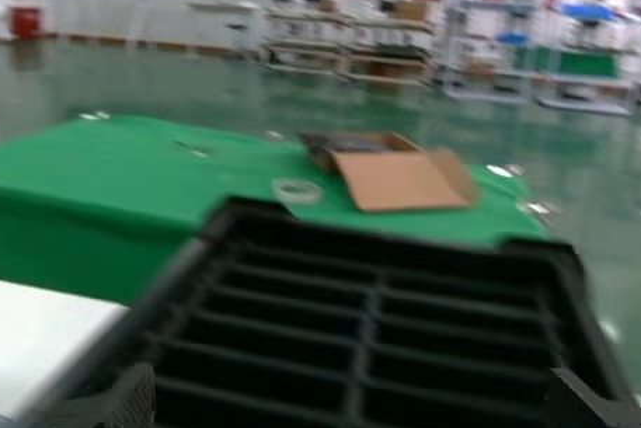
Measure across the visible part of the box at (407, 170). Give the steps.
Physical span ≈ 30.2 cm
Edge pixels: (328, 173), (467, 168)
Apparent span = √((467 − 328)² + (173 − 168)²) = 139 px
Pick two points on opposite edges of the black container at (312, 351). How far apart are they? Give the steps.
Physical span ≈ 35.9 cm
Edge pixels: (103, 338), (603, 338)
Apparent span = 603 − 103 = 500 px
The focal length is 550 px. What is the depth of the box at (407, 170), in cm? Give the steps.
Distance from the camera = focal length × physical span ÷ apparent span = 550 × 30.2 ÷ 139 = 119.5 cm
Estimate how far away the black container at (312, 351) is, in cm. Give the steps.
Distance from the camera = focal length × physical span ÷ apparent span = 550 × 35.9 ÷ 500 = 39.5 cm
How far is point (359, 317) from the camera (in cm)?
42.9
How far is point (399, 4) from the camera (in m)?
6.513
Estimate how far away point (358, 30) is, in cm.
662.7
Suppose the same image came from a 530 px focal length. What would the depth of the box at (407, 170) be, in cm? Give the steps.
Distance from the camera = focal length × physical span ÷ apparent span = 530 × 30.2 ÷ 139 = 115.2 cm
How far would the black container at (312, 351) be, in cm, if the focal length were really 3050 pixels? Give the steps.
Distance from the camera = focal length × physical span ÷ apparent span = 3050 × 35.9 ÷ 500 = 219.0 cm
